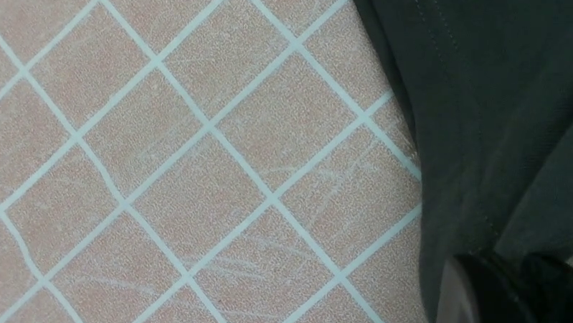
The distance between the lens and point (x=171, y=100) is 10.4 inches.
From the lens, point (x=225, y=140) is about 10.2 inches away.
The depth of point (x=209, y=280) is 10.1 inches.
